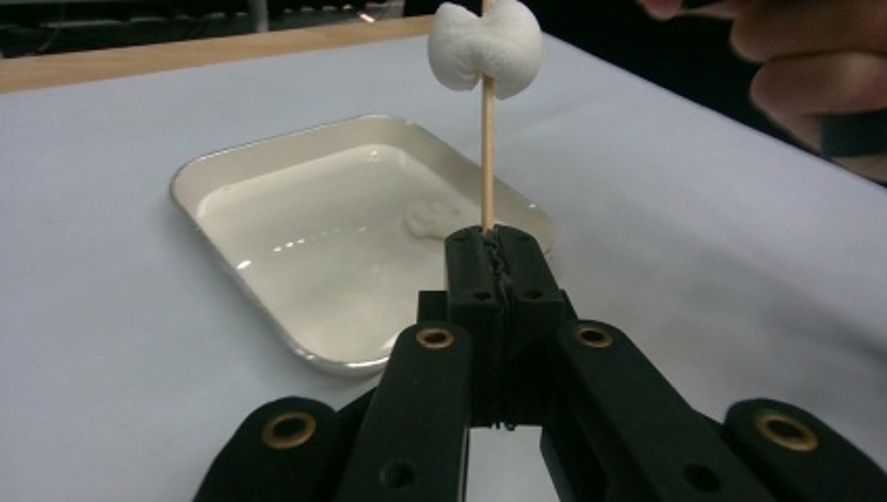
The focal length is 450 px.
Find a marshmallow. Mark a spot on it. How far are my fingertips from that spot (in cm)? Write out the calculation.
Where the fingertips would meet: at (484, 277), depth: about 11.2 cm
Marshmallow: at (490, 44), depth: about 11.3 cm
Ahead = object depth - fingertip depth = 11.3 - 11.2 = 0.1 cm
Right of the fingertips: about 0.2 cm
Down from the fingertips: about -5.8 cm
Distance = sqrt(ahead^2 + right^2 + down^2) = sqrt(0.1^2 + 0.2^2 + (-5.8)^2) = 5.8 cm
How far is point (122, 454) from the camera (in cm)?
14.1
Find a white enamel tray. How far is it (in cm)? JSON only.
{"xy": [325, 206], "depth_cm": 24.2}
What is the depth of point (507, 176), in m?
0.30
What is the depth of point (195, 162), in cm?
22.1
